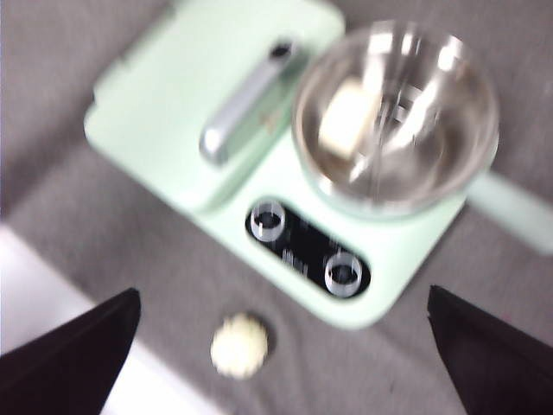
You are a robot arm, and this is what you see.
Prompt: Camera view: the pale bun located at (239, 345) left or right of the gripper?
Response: Left

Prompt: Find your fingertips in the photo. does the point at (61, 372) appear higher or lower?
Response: Lower

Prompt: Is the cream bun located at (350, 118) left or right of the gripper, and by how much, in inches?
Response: Right 2.1 inches

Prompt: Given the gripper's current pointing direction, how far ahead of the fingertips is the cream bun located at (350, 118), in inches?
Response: 8.6 inches

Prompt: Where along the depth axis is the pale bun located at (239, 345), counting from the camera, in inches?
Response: 15.4 inches

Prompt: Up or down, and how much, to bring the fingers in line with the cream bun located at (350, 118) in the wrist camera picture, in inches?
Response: Up 0.9 inches

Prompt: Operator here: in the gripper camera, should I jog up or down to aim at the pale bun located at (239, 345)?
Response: Down

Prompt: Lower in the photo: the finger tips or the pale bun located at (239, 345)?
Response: The pale bun located at (239, 345)

